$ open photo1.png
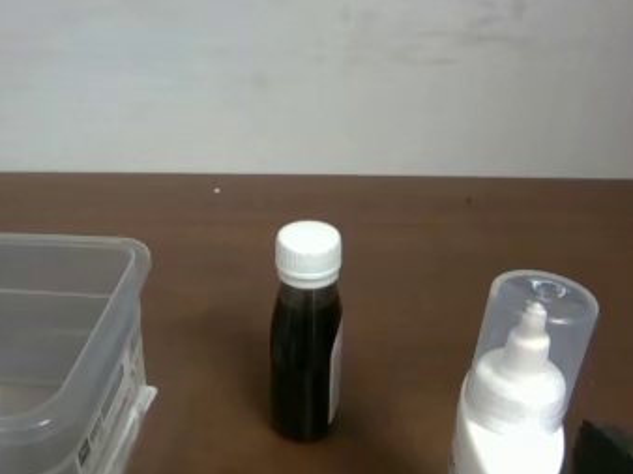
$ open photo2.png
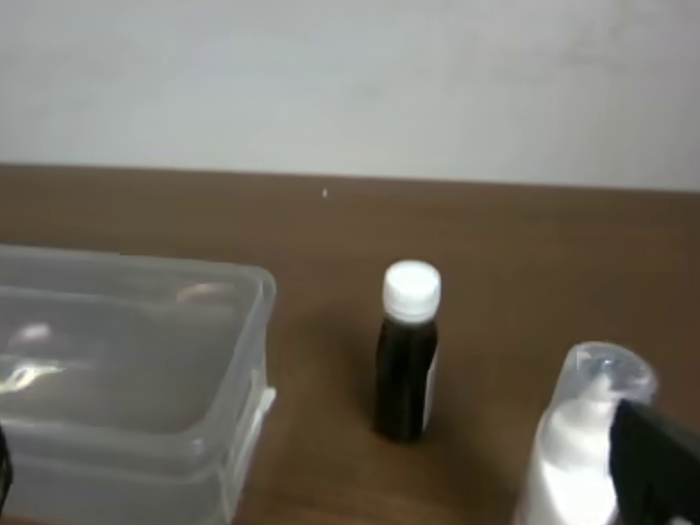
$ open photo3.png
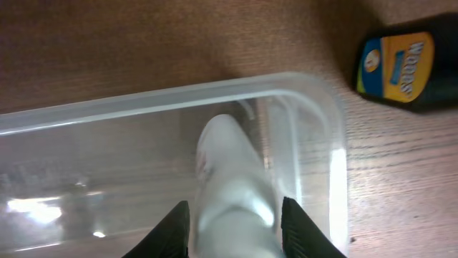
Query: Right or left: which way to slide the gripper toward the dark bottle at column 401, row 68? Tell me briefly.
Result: I'd say right.
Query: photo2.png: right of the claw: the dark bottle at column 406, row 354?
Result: Yes
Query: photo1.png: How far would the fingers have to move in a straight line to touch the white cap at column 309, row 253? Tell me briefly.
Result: 18.1 cm away.
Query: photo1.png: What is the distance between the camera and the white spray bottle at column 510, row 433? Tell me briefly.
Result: Maybe 18.2 cm.
